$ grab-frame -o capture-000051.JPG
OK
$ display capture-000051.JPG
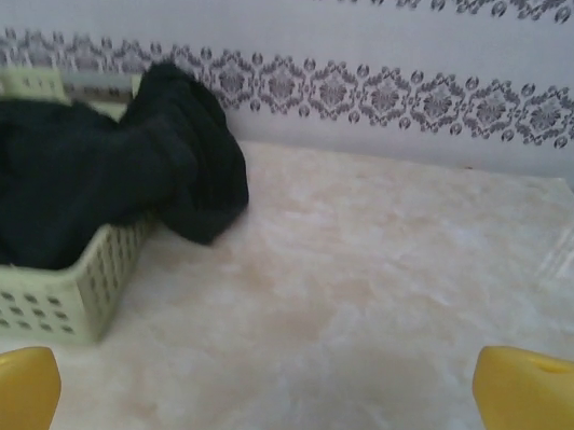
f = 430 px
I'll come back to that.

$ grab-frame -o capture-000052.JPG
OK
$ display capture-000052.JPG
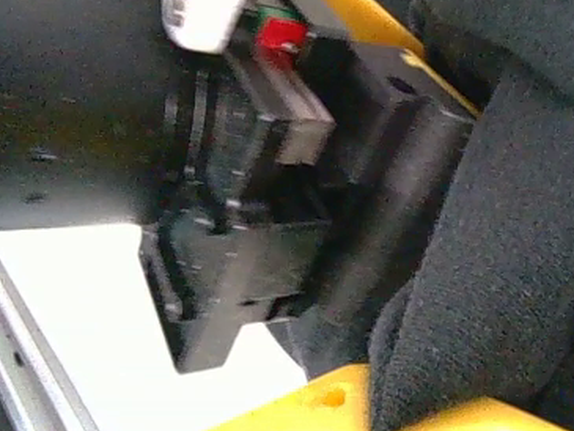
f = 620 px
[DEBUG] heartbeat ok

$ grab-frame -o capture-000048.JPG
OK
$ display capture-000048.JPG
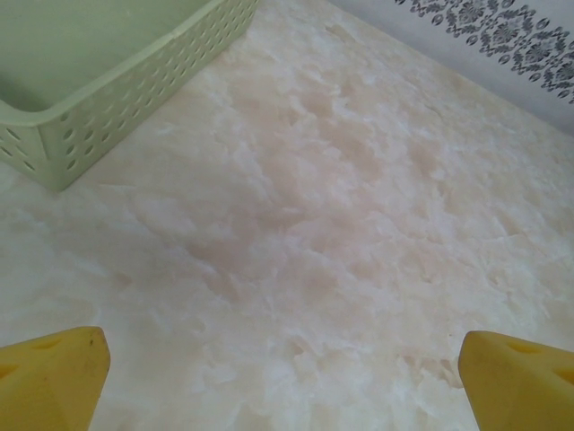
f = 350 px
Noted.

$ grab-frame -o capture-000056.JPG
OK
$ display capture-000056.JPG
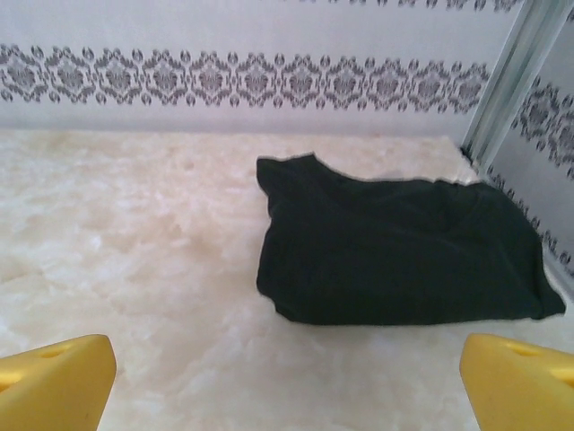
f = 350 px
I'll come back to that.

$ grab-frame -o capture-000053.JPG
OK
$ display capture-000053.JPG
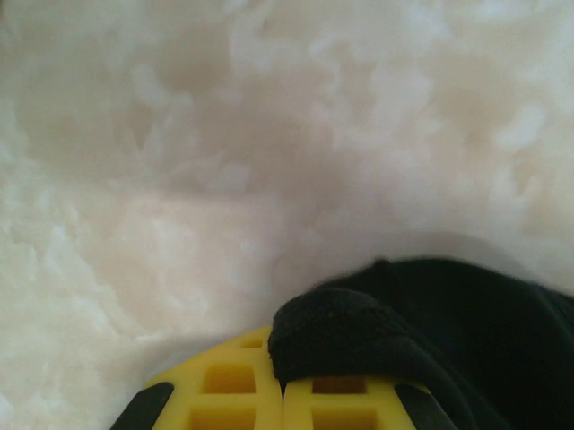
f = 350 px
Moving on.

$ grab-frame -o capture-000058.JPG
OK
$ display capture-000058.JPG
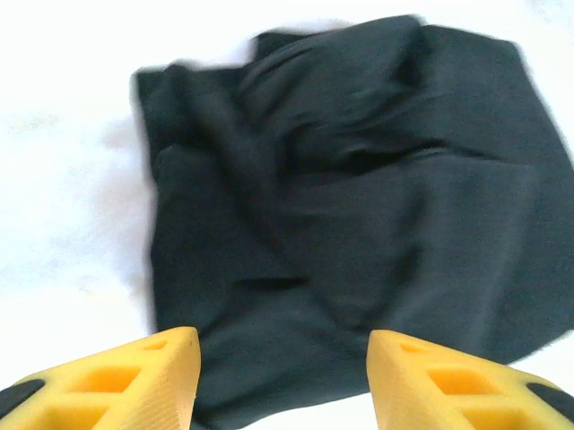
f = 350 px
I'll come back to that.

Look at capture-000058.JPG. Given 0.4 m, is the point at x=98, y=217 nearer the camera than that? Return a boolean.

true

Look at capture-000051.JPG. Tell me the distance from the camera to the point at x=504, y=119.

0.490 m

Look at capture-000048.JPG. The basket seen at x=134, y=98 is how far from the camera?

0.229 m

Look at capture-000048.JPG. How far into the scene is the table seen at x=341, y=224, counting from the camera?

0.303 m

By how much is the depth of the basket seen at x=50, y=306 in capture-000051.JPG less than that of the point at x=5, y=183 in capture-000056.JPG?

0.138 m

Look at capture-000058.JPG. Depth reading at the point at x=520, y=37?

0.309 m

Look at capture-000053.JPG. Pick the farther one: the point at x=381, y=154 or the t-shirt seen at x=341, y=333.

the point at x=381, y=154

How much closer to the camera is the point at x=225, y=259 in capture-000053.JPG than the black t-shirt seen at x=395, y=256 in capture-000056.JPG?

0.108 m

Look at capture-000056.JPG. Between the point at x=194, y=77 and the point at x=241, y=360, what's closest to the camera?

the point at x=241, y=360

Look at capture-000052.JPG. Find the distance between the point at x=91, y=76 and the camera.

0.101 m

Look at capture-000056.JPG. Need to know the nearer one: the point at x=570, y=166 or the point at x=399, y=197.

the point at x=399, y=197

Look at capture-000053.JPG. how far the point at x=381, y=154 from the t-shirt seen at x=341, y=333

0.110 m

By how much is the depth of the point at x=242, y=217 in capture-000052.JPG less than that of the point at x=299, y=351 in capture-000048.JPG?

0.138 m

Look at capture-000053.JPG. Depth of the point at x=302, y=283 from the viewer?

0.164 m

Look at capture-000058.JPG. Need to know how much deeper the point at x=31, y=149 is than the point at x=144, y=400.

0.119 m

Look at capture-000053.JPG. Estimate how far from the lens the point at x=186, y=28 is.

0.169 m

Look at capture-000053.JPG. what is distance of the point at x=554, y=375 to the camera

0.143 m

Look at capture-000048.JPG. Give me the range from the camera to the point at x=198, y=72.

0.314 m

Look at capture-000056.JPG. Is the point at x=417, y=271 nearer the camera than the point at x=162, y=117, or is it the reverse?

the point at x=417, y=271

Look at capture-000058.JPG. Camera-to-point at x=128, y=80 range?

0.201 m

